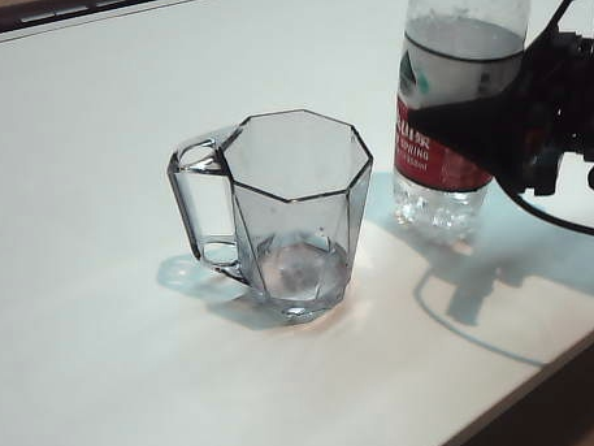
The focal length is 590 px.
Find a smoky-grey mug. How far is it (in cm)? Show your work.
Pixel: (291, 209)
Edge pixels: (171, 189), (361, 229)
Size in pixels = √((361 − 171)² + (229 − 189)²) = 194 px
True size ≈ 10.6 cm
Distance from the camera = focal length × true size ÷ size in pixels = 590 × 10.6 ÷ 194 = 32.2 cm
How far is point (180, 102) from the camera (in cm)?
51.6
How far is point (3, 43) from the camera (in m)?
0.56
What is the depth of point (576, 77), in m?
0.32
